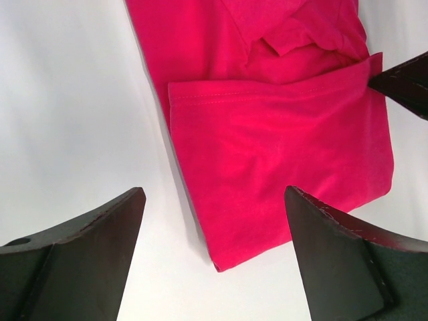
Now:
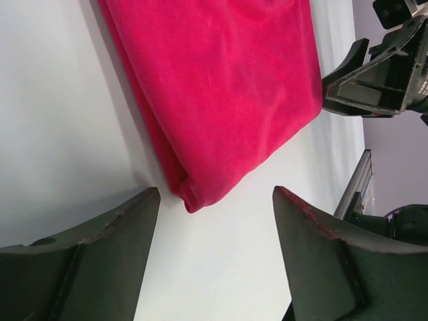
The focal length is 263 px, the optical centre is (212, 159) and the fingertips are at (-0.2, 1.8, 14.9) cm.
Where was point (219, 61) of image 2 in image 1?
[250, 179]
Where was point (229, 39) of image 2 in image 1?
[265, 159]
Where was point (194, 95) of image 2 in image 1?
[224, 205]
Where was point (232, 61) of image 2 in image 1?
[267, 172]
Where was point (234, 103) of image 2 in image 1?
[259, 205]
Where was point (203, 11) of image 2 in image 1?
[240, 148]
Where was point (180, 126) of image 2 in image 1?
[211, 225]
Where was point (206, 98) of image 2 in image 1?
[233, 206]
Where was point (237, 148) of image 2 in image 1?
[257, 236]
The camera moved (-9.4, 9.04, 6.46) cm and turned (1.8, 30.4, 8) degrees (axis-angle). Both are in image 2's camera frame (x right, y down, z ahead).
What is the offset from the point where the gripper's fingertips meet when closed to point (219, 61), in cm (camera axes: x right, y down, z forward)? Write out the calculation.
Match in image 1: (250, 179)
Lens distortion: small
With the camera's turn undone = (250, 179) rotated by (-1.8, -30.4, -8) degrees = (109, 194)
Parallax in y = 194 − 61 = 133 px
Pixels from centre = 194 − 159 = 35 px
Depth = (focal length × move down − pixels from centre × move ahead) / parallax = (263 × 9.04 − 35 × 6.46) / 133 = (2377.52 − 226.1) / 133 = 2151.42 / 133 = 16.2 cm
Right of the camera = (x − centre x) × depth / focal length = (219 − 212) × 16.2 / 263 = 0.4 cm
Down from the camera = (y − centre y) × depth / focal length = (61 − 159) × 16.2 / 263 = -6.0 cm
From the fingertips = (right, down, depth) − fingertips = (0.4, -6.0, 16.2) − (-0.2, 1.8, 14.9) = (0.6, -7.8, 1.3) cm
Is that point where the fingertips would close? no
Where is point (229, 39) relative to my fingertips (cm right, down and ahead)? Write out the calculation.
Match in image 1: (265, 159)
Lens distortion: small
With the camera's turn undone = (265, 159) rotated by (-1.8, -30.4, -8) degrees = (122, 170)
Parallax in y = 170 − 39 = 131 px
Pixels from centre = 170 − 159 = 11 px
Depth = (focal length × move down − pixels from centre × move ahead) / parallax = (263 × 9.04 − 11 × 6.46) / 131 = (2377.52 − 71.06) / 131 = 2306.46 / 131 = 17.6 cm
Right of the camera = (x − centre x) × depth / focal length = (229 − 212) × 17.6 / 263 = 1.1 cm
Down from the camera = (y − centre y) × depth / focal length = (39 − 159) × 17.6 / 263 = -8.0 cm
From the fingertips = (right, down, depth) − fingertips = (1.1, -8.0, 17.6) − (-0.2, 1.8, 14.9) = (1.3, -9.8, 2.7) cm
Is that point where the fingertips would close? no
